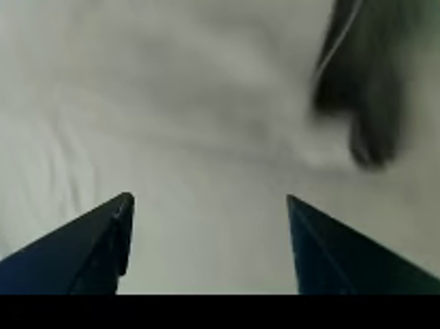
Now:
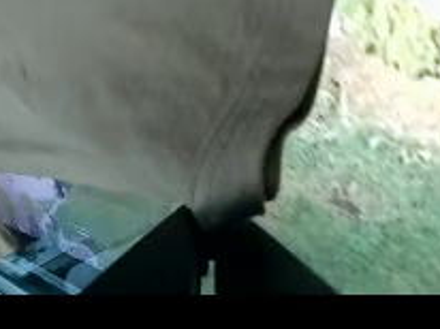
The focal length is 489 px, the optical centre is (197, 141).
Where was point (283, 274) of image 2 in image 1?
on the gripper
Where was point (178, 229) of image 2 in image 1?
on the gripper
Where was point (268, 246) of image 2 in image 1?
on the gripper
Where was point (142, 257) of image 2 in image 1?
on the gripper
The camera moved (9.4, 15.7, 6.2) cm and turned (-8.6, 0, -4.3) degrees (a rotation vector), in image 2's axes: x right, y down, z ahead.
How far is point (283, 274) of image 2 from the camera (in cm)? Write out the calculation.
In image 1: it moves with the camera, so can't triangulate
Depth: about 10.6 cm
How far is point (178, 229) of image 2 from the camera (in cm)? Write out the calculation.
In image 1: it moves with the camera, so can't triangulate
Depth: about 13.2 cm
